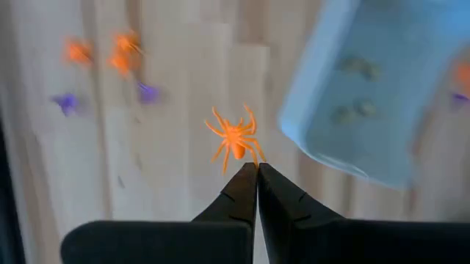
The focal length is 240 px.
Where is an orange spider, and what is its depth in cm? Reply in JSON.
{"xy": [77, 50], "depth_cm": 23.6}
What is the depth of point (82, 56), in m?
0.238
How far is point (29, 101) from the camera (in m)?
0.237
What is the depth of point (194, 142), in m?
0.275
